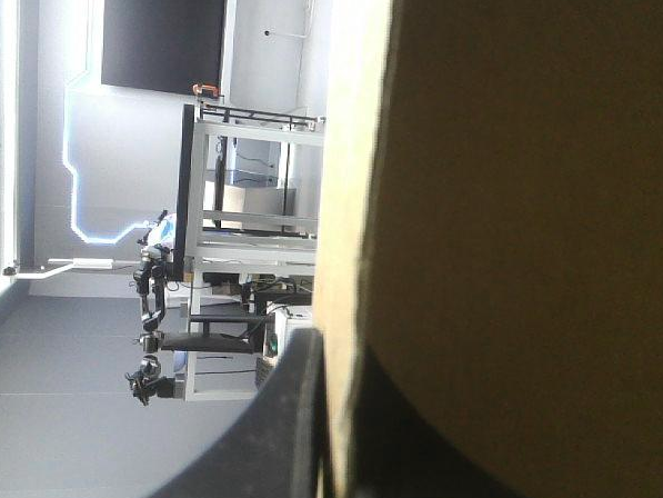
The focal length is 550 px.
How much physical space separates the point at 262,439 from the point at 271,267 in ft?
8.297

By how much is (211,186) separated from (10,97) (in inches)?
64.89

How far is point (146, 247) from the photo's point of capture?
263.6cm

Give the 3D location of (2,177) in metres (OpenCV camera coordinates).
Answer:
(-2.553, -0.560, 4.260)

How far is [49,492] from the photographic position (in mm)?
2780

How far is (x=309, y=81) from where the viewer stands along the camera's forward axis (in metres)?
4.513

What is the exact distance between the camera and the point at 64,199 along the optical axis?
466.4cm

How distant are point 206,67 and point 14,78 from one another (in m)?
1.446

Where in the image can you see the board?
(529, 202)

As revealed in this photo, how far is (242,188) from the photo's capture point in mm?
4639

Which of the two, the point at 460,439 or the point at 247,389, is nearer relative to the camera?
the point at 460,439

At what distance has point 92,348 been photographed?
13.329 ft

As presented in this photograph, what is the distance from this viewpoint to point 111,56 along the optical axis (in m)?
4.420

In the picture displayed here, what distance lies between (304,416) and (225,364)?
2.989m

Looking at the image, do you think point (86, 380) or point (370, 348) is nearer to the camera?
point (370, 348)

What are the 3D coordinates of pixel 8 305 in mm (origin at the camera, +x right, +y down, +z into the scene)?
(-2544, 439, 4371)

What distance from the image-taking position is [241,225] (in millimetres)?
3649

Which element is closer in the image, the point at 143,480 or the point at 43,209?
the point at 143,480
